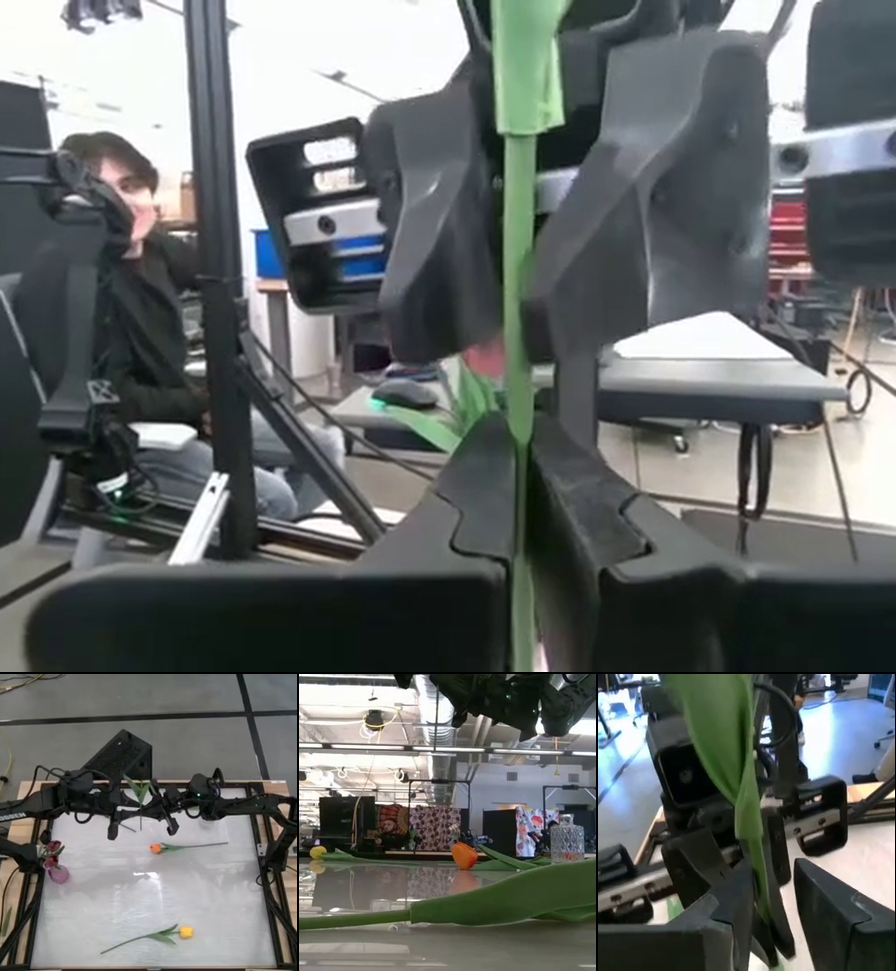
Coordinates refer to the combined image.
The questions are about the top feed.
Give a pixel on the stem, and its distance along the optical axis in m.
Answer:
[512, 414], 0.096 m

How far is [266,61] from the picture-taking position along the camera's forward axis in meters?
3.710

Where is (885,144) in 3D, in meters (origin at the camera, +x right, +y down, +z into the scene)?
(0.095, -0.042, 0.128)

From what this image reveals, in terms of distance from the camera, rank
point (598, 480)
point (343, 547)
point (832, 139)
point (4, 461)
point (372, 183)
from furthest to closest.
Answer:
point (4, 461)
point (343, 547)
point (372, 183)
point (832, 139)
point (598, 480)

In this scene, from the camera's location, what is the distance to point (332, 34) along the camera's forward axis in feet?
12.024

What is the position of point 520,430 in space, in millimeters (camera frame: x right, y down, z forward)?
(11, 15, 94)

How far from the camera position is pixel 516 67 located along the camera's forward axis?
87 mm

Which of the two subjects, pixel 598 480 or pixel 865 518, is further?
pixel 865 518

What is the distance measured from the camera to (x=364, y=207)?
17.7 centimetres

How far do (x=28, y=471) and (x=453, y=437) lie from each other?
270.7cm

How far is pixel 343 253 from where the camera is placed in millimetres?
184

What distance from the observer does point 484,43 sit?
0.451 ft

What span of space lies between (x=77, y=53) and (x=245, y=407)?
2.913 m

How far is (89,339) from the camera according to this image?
2.366 ft

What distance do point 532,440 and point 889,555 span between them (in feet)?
9.263

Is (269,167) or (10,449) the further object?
(10,449)

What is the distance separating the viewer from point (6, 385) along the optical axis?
2350 mm

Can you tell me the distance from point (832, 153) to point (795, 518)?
281.5 centimetres
